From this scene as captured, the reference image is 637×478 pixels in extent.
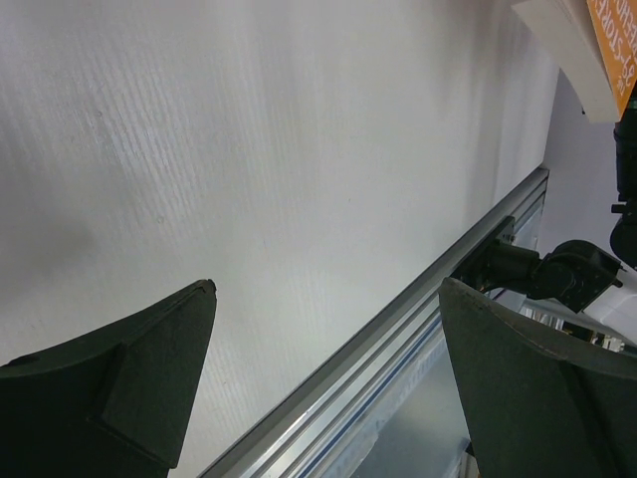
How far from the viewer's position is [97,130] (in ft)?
0.49

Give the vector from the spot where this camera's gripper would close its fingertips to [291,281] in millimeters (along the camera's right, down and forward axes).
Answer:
(-22, 8, 109)

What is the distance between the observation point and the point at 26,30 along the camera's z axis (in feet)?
0.41

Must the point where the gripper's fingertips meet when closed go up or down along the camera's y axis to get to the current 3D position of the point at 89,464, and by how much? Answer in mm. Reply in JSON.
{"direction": "down", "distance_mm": 25}

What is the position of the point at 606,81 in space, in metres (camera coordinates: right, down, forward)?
(0.199, -0.111, 0.270)

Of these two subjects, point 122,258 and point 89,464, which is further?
point 122,258

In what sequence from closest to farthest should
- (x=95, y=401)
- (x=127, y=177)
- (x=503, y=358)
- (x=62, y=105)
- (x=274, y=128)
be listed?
(x=95, y=401) < (x=503, y=358) < (x=62, y=105) < (x=127, y=177) < (x=274, y=128)

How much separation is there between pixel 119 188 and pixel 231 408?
0.514 ft

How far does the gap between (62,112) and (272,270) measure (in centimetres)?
13.7

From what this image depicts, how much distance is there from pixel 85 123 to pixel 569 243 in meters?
0.54

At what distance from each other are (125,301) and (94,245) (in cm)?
3.1

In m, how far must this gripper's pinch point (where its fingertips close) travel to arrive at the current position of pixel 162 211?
0.09

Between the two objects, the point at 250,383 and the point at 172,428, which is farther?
the point at 250,383

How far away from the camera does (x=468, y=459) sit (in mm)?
788

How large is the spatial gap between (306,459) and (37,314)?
0.26m

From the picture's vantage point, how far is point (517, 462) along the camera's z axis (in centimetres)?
8.9

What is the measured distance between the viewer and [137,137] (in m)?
0.16

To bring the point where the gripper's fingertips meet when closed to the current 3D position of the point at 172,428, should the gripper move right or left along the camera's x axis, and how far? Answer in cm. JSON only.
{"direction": "left", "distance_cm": 4.4}

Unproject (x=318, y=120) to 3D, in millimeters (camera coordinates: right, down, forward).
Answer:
(-3, -73, 239)

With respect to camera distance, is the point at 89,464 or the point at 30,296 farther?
the point at 30,296

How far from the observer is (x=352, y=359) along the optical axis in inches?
13.87

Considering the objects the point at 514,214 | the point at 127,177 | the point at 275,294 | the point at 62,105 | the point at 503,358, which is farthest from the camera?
the point at 514,214

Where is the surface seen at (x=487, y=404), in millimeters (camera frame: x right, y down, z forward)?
(44, 45, 105)

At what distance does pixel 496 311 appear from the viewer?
10.7cm

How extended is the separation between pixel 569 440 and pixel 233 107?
0.598 feet

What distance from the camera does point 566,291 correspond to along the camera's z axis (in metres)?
0.47

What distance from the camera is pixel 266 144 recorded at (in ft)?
0.70
